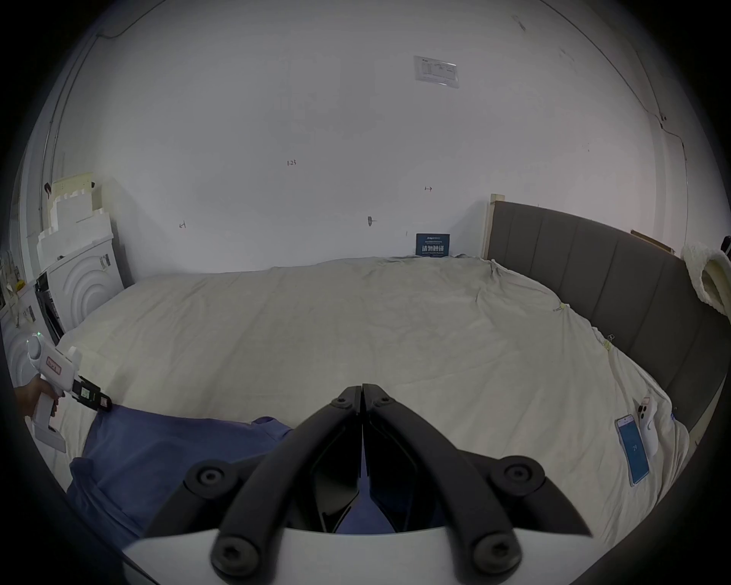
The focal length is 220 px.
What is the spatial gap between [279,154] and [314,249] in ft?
1.540

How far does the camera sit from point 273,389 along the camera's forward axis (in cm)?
32.6

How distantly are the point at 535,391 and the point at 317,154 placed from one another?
41.59 inches

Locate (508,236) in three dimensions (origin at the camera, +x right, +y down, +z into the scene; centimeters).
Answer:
(60.2, -23.8, 76.8)

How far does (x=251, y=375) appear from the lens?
0.348 meters

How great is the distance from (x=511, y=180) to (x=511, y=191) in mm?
64

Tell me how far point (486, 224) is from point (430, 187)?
0.352 metres

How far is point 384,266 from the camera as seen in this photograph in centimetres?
85.4

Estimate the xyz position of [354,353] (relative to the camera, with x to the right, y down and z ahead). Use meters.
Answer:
(-0.023, 0.118, 0.411)

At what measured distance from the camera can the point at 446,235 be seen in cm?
100.3

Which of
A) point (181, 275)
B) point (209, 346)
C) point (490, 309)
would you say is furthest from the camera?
point (181, 275)

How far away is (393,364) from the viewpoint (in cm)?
38.2

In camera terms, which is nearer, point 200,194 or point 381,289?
point 381,289

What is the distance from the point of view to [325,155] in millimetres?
800

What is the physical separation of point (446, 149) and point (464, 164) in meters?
0.114

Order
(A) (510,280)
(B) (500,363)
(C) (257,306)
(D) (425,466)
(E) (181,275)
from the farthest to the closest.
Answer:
1. (E) (181,275)
2. (A) (510,280)
3. (C) (257,306)
4. (B) (500,363)
5. (D) (425,466)

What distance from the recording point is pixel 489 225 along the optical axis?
0.928 metres

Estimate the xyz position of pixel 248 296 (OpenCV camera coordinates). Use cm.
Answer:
(-39.3, 1.0, 65.5)

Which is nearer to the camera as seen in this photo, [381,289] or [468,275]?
[381,289]

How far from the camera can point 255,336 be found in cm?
45.4

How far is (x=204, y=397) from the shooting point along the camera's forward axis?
28.6cm

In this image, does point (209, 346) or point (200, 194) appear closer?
point (209, 346)

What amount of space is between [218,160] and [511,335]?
4.231 feet
